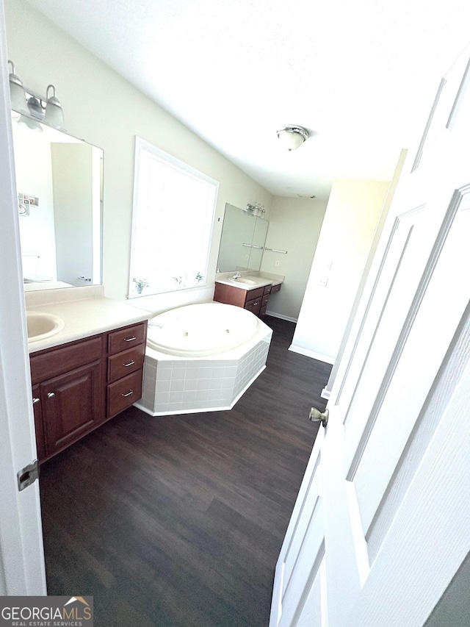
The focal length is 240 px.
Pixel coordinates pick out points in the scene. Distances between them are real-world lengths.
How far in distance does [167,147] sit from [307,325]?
2754 millimetres

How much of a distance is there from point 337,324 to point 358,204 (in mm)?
1556

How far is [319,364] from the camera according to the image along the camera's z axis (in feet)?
11.1

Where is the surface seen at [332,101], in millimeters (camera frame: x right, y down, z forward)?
(620, -1347, 1529)

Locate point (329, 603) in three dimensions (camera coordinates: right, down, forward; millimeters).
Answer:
(198, 608, 503)

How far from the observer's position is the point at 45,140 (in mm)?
1482

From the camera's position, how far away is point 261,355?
2.87 m

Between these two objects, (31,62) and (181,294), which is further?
(181,294)

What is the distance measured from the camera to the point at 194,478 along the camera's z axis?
1529 mm

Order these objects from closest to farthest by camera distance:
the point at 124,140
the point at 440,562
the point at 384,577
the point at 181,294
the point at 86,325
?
1. the point at 440,562
2. the point at 384,577
3. the point at 86,325
4. the point at 124,140
5. the point at 181,294

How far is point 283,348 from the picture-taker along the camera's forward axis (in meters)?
3.71

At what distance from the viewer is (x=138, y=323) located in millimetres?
1770

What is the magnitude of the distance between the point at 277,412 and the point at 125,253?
202 centimetres

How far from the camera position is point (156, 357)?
1.92m

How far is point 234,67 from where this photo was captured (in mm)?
1386

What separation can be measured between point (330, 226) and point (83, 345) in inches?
121

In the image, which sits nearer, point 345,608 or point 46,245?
point 345,608

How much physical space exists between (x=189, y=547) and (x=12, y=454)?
3.72 feet

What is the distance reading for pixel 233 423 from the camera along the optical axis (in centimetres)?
204

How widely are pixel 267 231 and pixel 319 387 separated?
334cm

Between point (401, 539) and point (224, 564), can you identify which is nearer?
point (401, 539)

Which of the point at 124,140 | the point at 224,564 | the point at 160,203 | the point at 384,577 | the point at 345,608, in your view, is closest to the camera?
the point at 384,577

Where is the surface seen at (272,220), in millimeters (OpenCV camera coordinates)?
(766, -1875, 4867)
